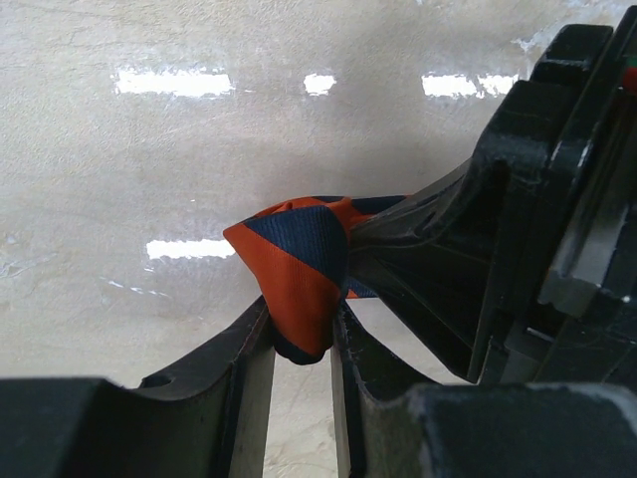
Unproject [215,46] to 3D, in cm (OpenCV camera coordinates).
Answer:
(-4.6, -8.2, 16.1)

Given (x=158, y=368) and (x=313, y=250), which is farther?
(x=158, y=368)

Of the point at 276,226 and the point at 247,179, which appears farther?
the point at 247,179

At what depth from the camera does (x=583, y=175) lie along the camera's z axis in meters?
0.07

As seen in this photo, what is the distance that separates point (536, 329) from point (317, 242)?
0.205ft

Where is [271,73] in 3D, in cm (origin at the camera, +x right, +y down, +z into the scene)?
(-2.3, -7.3, 16.6)

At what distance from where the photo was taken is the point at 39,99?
0.528 feet

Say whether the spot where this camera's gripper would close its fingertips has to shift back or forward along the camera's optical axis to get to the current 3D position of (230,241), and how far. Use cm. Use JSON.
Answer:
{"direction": "back", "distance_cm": 2.1}

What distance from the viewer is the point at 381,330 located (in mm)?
203

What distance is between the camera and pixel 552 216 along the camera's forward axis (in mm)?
70

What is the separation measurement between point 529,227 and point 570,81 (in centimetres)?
3.3

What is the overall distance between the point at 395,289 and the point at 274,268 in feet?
0.19

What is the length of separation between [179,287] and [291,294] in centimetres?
9.4

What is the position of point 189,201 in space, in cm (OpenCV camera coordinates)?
(-6.2, -1.9, 17.7)

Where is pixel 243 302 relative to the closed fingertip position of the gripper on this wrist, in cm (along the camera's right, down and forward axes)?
(-3.2, 0.5, 4.4)

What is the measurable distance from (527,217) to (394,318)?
0.444ft

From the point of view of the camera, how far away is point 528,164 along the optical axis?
0.07m

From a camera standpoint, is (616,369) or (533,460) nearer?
(533,460)

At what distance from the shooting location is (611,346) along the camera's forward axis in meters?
0.07

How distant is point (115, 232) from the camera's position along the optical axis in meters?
0.18

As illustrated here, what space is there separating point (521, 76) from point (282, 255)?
0.466ft

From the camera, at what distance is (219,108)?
168 mm

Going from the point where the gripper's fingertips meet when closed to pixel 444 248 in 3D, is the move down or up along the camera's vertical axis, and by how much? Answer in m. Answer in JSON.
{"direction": "up", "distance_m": 0.023}

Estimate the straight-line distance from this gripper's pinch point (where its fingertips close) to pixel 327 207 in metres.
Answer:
0.05

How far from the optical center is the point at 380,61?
16.8 cm

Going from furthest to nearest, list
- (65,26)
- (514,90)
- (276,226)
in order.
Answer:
(65,26), (276,226), (514,90)

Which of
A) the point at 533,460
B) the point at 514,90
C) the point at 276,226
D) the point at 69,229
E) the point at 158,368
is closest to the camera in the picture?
the point at 533,460
